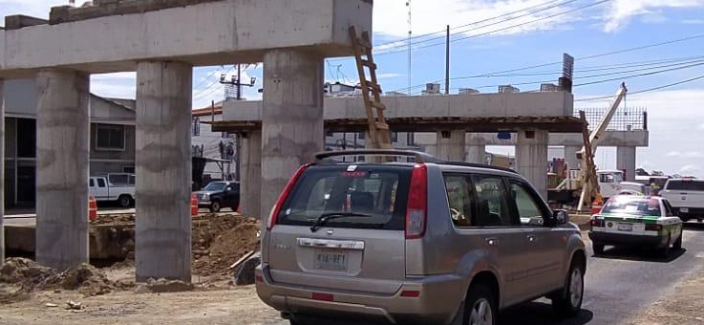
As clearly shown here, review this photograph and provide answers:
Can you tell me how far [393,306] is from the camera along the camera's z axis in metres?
5.80

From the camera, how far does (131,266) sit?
21.1 metres

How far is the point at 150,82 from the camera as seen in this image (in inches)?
595

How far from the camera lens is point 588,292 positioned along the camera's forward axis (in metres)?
10.8

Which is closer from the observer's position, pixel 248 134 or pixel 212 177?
pixel 248 134

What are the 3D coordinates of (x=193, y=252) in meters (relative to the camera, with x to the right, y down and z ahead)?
(-4.01, 2.31, 20.29)

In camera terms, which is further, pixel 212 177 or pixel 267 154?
pixel 212 177

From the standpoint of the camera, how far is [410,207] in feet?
19.6

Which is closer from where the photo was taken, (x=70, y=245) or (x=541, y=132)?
(x=70, y=245)

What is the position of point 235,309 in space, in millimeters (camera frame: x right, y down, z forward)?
(-1372, 1744, 9397)

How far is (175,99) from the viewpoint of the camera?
15.1 m

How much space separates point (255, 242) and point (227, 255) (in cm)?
134

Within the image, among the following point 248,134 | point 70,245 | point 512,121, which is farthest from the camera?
point 248,134

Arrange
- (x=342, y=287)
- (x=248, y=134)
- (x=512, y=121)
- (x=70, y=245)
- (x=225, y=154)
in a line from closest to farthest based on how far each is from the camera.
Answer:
1. (x=342, y=287)
2. (x=70, y=245)
3. (x=512, y=121)
4. (x=248, y=134)
5. (x=225, y=154)

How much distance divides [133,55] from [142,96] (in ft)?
2.51

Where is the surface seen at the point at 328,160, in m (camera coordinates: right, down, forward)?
(-0.21, -0.02, 7.24)

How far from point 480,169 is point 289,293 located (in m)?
2.09

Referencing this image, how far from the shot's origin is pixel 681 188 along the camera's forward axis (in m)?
28.8

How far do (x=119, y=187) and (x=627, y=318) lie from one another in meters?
36.5

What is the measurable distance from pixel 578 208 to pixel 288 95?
23.6 metres

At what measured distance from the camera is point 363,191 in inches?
249

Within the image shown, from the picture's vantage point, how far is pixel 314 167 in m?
6.78

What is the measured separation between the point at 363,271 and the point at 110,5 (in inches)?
454
